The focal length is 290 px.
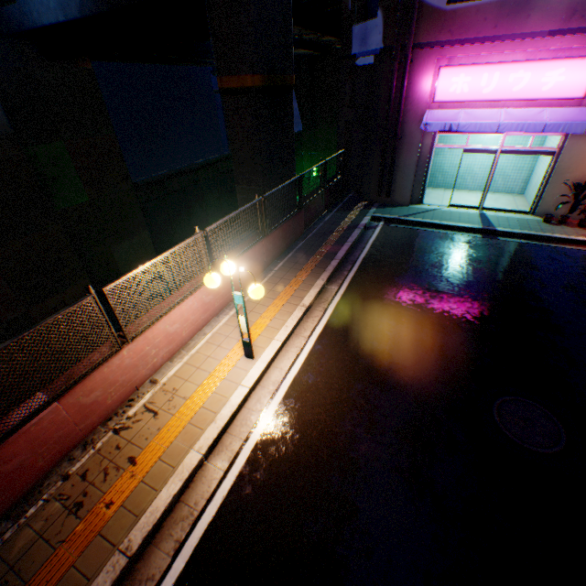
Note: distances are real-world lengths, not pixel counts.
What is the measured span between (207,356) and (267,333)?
144 centimetres

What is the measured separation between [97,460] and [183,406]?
1.43 metres

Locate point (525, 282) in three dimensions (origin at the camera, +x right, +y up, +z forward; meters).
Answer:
(6.75, 0.31, 8.52)

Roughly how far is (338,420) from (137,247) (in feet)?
64.0

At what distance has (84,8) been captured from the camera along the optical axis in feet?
32.3

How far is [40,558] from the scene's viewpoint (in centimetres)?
367

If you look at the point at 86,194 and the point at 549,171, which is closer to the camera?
the point at 549,171

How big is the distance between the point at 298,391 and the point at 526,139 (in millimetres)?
15425

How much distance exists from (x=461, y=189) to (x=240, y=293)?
1483cm

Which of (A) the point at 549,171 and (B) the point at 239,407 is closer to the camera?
(B) the point at 239,407

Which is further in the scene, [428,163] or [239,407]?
[428,163]

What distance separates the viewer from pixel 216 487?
4.44 m

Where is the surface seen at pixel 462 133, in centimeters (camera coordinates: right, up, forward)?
(675, 635, 1165)

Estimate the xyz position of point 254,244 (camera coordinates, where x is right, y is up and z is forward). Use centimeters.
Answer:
(-110, 139, 831)

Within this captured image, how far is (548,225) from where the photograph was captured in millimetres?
11180

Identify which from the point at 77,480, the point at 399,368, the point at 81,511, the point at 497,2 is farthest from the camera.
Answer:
the point at 497,2

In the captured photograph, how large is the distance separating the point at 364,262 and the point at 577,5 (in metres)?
9.57

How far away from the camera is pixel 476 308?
766 cm

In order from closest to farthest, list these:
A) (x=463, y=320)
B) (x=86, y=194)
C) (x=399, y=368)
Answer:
(x=399, y=368)
(x=463, y=320)
(x=86, y=194)

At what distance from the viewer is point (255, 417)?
536 centimetres

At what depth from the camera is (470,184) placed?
587 inches

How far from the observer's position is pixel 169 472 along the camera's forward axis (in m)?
4.44

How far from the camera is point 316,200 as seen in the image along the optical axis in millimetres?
12180
